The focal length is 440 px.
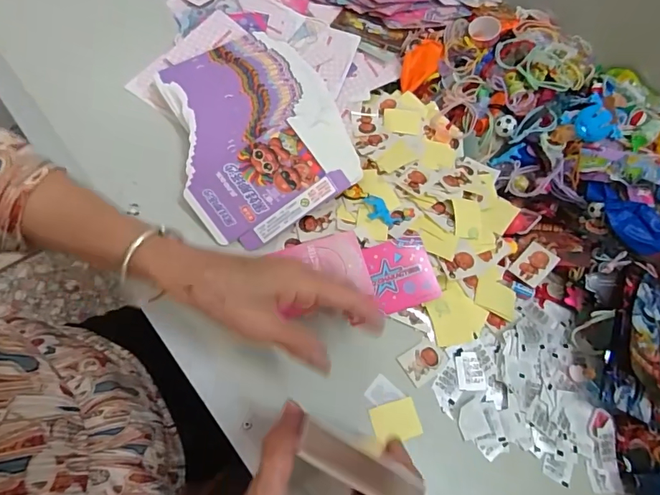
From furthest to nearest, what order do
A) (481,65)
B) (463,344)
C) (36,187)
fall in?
(481,65) > (463,344) > (36,187)

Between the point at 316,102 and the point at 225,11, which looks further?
the point at 225,11

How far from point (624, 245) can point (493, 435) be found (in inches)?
8.32

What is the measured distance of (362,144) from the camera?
0.47 metres

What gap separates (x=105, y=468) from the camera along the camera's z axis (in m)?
0.33

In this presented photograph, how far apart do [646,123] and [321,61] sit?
359 millimetres

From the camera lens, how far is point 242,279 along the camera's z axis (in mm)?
280

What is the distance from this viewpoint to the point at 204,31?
504mm

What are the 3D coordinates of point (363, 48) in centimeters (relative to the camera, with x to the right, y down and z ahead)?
(3.9, -23.2, 51.7)

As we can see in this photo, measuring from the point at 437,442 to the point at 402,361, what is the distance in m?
0.07

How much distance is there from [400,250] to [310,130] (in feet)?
0.47

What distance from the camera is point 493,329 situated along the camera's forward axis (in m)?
0.41

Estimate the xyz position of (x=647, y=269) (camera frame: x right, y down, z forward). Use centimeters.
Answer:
(28.8, 2.0, 40.2)

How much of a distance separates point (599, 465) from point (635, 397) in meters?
0.07

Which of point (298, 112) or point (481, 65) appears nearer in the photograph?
point (298, 112)

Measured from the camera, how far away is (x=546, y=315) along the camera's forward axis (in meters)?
0.42

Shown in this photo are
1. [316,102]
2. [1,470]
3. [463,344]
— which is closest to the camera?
[1,470]

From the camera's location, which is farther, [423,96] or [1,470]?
[423,96]

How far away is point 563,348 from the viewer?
1.330ft

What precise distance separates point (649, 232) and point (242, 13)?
48.5cm

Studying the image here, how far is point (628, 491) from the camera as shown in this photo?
359 mm

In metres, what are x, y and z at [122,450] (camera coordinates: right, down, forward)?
(-0.162, 0.159, 0.345)

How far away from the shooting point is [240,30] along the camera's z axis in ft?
1.64
